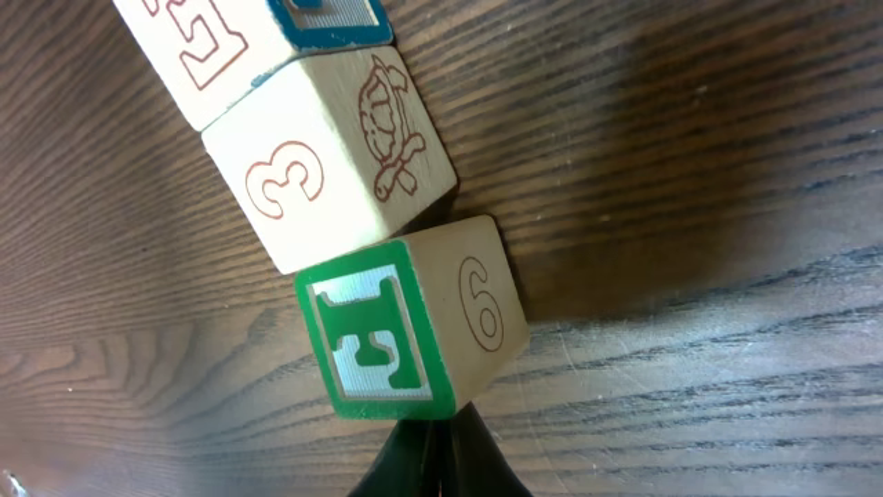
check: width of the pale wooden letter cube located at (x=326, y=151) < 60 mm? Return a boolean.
True
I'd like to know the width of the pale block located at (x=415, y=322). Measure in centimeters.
Something like 4.4 cm.
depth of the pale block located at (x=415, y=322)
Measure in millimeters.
75 mm.
